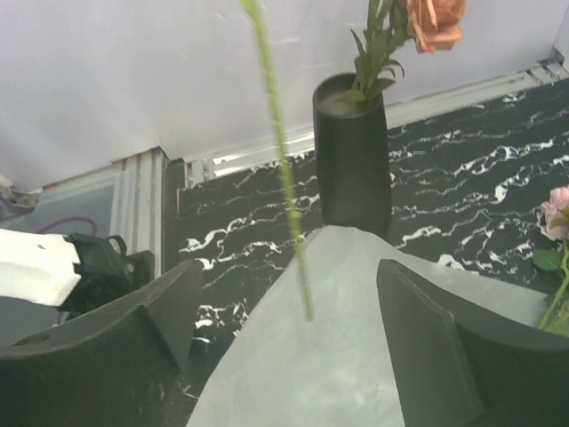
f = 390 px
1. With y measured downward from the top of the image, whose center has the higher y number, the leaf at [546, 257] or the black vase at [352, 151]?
the leaf
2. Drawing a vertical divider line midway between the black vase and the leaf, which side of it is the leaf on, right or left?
right
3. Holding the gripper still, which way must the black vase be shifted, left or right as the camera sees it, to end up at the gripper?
left
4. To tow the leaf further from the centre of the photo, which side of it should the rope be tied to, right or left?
right
